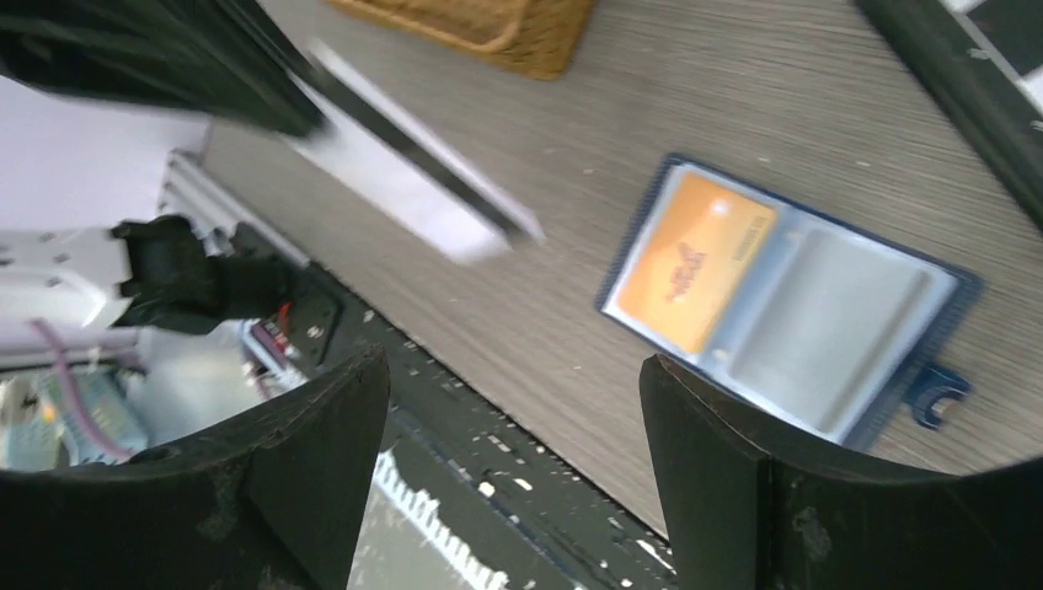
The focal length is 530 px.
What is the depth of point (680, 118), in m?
0.303
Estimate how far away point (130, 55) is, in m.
0.144
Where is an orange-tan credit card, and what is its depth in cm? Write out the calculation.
Position in the image: (715, 224)
Endpoints: (653, 331), (733, 191)
Apparent span = √((733 − 653)² + (331 − 191)²) = 161 px
Physical span ≈ 8.6 cm
Depth = focal length × physical span / apparent span = 530 × 8.6 / 161 = 28.3 cm
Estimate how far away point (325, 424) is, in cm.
10.0
